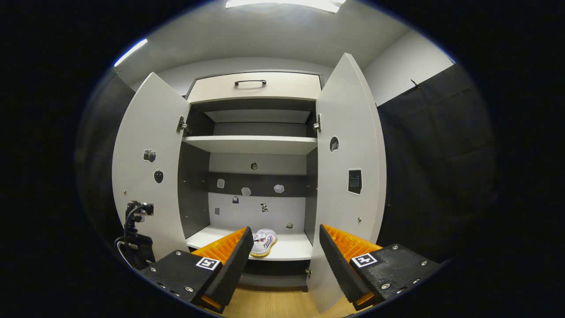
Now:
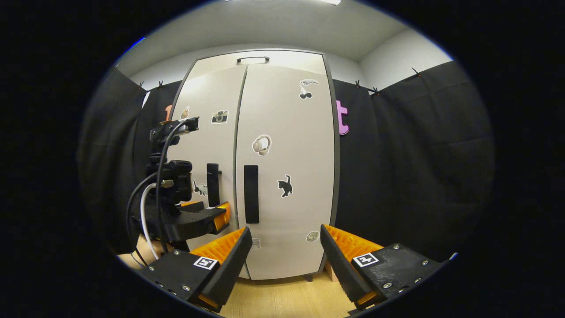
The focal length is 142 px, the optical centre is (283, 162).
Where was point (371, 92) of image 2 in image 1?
hidden
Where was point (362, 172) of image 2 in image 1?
hidden
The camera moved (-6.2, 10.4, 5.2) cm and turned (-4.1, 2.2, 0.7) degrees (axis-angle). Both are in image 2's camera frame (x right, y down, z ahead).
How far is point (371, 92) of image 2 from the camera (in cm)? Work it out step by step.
Match in image 1: hidden, so can't triangulate
Depth ≈ 108.0 cm
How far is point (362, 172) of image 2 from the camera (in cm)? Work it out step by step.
Match in image 1: hidden, so can't triangulate
Depth ≈ 94.8 cm
